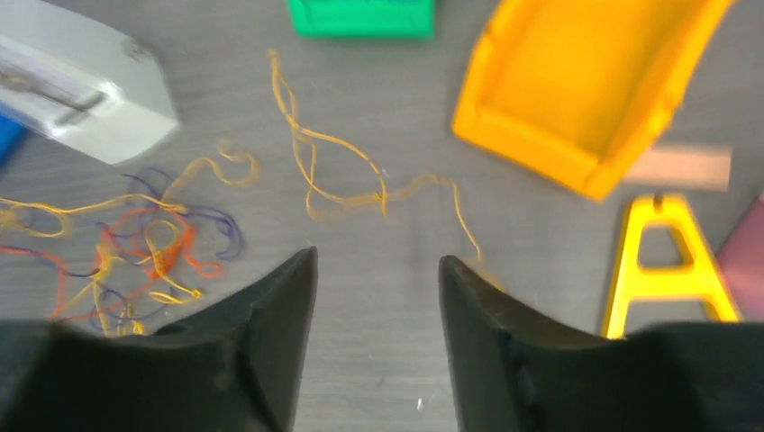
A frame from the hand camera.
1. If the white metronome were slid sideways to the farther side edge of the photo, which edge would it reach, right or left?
right
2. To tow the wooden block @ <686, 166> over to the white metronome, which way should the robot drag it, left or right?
left
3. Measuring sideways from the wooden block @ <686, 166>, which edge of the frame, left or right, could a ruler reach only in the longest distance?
left
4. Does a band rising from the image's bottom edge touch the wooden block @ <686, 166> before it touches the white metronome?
yes
